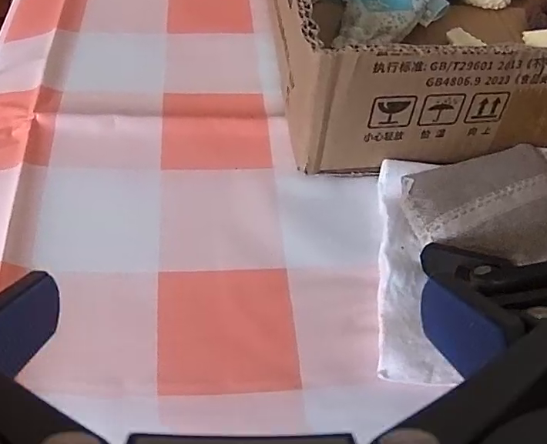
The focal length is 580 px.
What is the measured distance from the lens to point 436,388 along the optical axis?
220 mm

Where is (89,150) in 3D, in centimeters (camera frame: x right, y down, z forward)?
(-9.3, -3.5, 27.8)

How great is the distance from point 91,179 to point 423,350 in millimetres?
171

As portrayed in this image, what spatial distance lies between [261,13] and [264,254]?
0.186 m

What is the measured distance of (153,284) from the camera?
0.794ft

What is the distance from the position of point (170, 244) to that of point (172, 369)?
0.196ft

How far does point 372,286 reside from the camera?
0.822ft

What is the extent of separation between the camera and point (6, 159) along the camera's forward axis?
0.268m

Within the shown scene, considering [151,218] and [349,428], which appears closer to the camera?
[349,428]

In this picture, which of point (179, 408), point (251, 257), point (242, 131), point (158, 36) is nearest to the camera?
point (179, 408)

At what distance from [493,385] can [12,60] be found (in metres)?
0.330

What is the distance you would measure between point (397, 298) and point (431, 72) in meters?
0.097

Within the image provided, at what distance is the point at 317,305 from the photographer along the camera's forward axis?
244 millimetres

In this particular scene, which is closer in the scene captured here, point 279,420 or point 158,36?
point 279,420

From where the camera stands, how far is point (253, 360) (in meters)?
0.227

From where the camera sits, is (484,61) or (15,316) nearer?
(15,316)

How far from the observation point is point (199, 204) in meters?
0.269

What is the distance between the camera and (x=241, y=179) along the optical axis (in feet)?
0.916

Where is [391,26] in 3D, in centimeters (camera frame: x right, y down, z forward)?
(6.5, -10.4, 29.4)

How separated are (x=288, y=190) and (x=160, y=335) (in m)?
0.095

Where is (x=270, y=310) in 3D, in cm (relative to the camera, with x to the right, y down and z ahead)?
(-0.1, 3.7, 24.1)

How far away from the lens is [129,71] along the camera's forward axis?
31.6cm

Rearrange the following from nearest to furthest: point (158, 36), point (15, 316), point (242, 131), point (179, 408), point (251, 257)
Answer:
point (15, 316) < point (179, 408) < point (251, 257) < point (242, 131) < point (158, 36)
